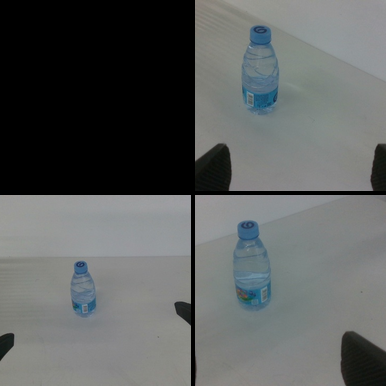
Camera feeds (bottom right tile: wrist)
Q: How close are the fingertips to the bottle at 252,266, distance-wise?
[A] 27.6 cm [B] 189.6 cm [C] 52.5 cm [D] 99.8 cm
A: A
